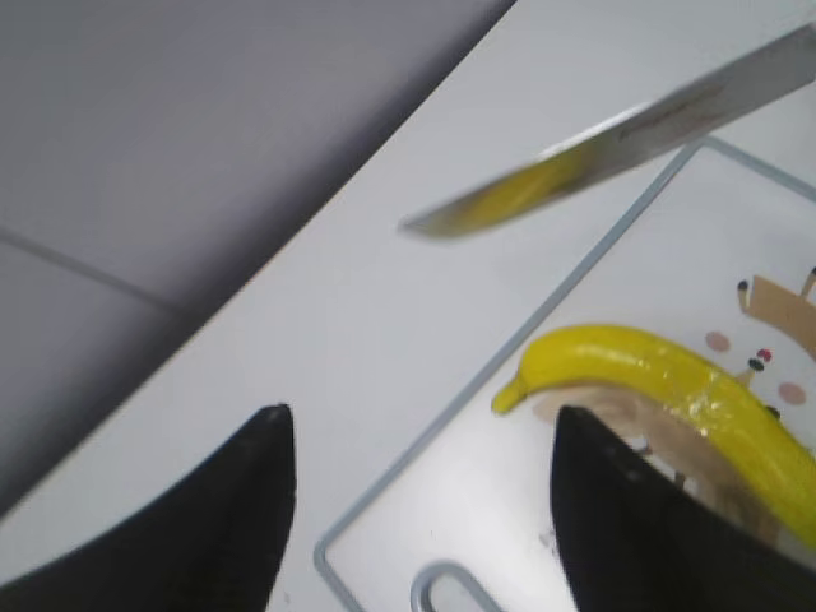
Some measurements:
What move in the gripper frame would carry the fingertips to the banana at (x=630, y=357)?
Right 11.3 centimetres, down 7.9 centimetres, forward 20.0 centimetres.
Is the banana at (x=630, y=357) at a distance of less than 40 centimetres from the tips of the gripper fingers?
Yes.
